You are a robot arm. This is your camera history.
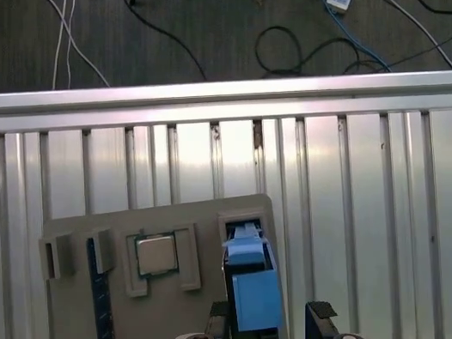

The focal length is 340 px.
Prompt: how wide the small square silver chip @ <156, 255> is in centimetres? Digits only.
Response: 3.2

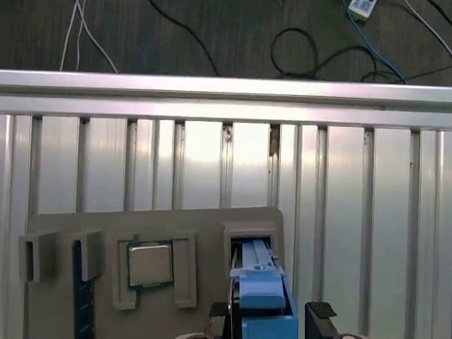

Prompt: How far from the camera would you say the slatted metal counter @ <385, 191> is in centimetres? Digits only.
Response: 28.9

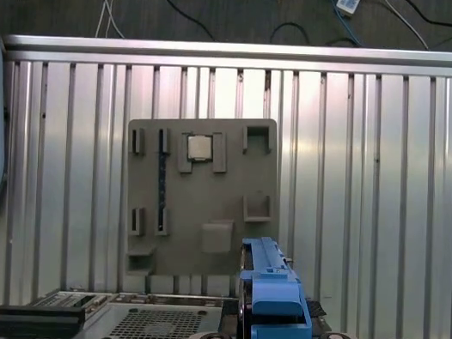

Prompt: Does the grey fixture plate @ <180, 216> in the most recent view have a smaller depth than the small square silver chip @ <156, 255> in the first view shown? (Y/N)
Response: N

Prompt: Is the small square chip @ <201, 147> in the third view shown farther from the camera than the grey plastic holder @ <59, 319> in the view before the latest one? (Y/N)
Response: Y

